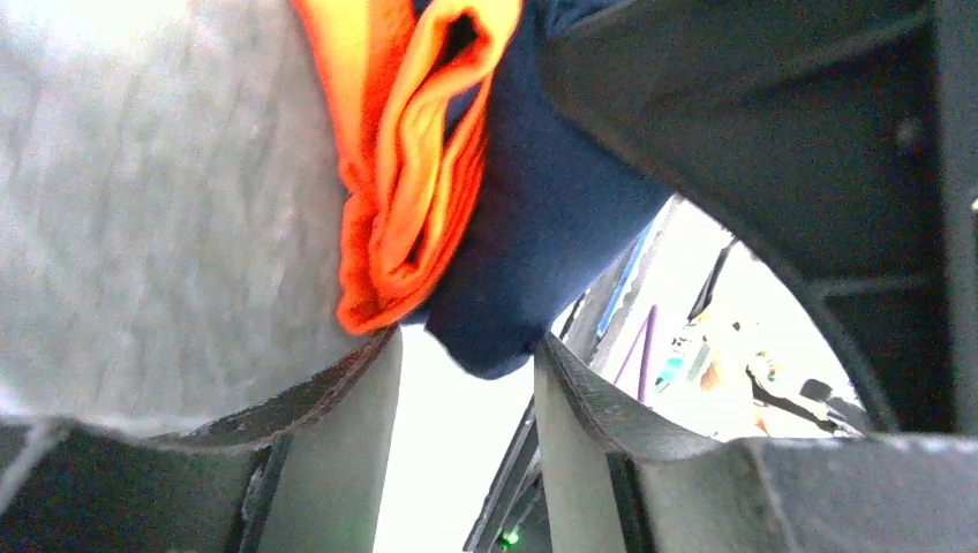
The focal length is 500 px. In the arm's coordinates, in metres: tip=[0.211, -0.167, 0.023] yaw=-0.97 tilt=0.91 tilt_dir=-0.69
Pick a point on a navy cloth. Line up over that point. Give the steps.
Navy cloth: pixel (569, 204)
Where the gripper would land: (467, 338)
Error right in the picture ≈ 0.020 m
Error up in the picture ≈ 0.043 m
Picture right, in the arm's axes = (cos(yaw), sin(yaw)) = (cos(-0.97), sin(-0.97)) = (0.565, -0.825)
Picture up, in the arm's axes = (-sin(yaw), cos(yaw)) = (0.825, 0.565)
Move = error right × picture right + error up × picture up = 0.020 × (0.565, -0.825) + 0.043 × (0.825, 0.565) = (0.047, 0.008) m
New position = tip + move = (0.211, -0.167) + (0.047, 0.008) = (0.258, -0.159) m
Distance to move = √(0.047² + 0.008²) = 0.048 m
Lined up to begin with (within 0.02 m)? 0.048 ≥ 0.02, so no
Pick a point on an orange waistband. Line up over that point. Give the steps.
Orange waistband: pixel (408, 173)
Where the gripper would land: (467, 338)
Error right in the picture ≈ -0.013 m
Error up in the picture ≈ 0.057 m
Picture right, in the arm's axes = (cos(yaw), sin(yaw)) = (cos(-0.97), sin(-0.97)) = (0.565, -0.825)
Picture up, in the arm's axes = (-sin(yaw), cos(yaw)) = (0.825, 0.565)
Move = error right × picture right + error up × picture up = -0.013 × (0.565, -0.825) + 0.057 × (0.825, 0.565) = (0.040, 0.043) m
New position = tip + move = (0.211, -0.167) + (0.040, 0.043) = (0.251, -0.124) m
Distance to move = √(0.040² + 0.043²) = 0.059 m
Lined up to begin with (within 0.02 m)? 0.059 ≥ 0.02, so no
